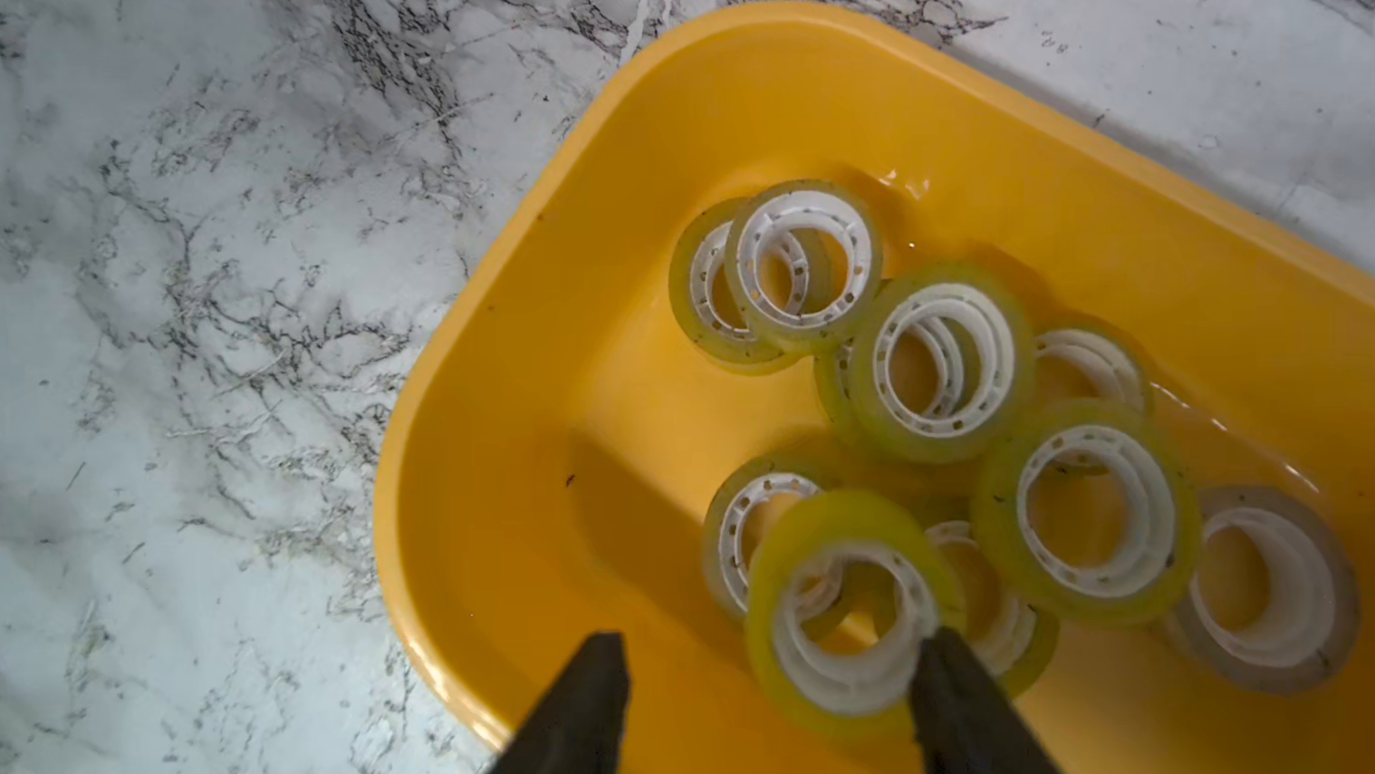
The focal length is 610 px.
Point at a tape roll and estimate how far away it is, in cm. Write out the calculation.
Position in the image: (1291, 650)
Edge pixels: (1243, 687), (1298, 501)
Span in the image = sqrt((1298 - 1243)**2 + (687 - 501)**2) = 194 px
Actual span ~ 4.6 cm
Distance from the camera = focal length * actual span / span in the image = 610 * 4.6 / 194 = 14.5 cm
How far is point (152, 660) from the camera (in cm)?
19.0
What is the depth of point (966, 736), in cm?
7.6
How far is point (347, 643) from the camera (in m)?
0.19
